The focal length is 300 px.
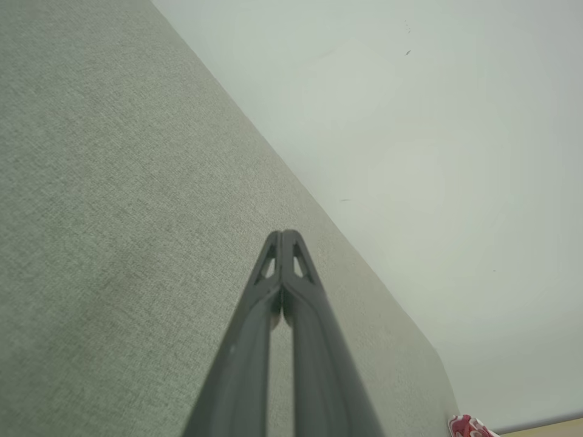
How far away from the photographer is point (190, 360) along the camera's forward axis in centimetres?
17.4

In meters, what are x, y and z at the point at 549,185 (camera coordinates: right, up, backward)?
(0.540, 0.069, -0.620)

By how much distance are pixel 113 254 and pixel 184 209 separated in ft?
0.246

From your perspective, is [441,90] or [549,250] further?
[549,250]

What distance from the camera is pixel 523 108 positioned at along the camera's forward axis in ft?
1.795

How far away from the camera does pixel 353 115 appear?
579 mm

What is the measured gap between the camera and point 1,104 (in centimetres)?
15.6

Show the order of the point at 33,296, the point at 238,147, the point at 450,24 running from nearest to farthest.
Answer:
the point at 33,296 → the point at 238,147 → the point at 450,24

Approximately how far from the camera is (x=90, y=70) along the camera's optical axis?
228mm

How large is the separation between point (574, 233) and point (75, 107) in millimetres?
934

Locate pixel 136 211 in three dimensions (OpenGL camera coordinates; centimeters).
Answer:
(-10.6, 0.5, -19.5)

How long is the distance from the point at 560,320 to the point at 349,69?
2.900ft

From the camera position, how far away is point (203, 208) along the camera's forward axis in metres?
0.254

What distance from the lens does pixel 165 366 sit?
0.531 feet

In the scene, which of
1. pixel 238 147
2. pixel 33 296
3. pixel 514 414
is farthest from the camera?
pixel 514 414

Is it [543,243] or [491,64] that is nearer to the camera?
[491,64]

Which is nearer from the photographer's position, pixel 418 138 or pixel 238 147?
pixel 238 147

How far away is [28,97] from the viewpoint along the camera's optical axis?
0.172 m

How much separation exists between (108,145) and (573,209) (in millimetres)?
865

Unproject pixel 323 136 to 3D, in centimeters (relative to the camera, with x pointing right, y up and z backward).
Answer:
(6.5, 16.5, -60.1)

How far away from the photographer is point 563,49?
0.483 m

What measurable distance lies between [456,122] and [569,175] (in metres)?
0.272

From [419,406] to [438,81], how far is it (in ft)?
1.804
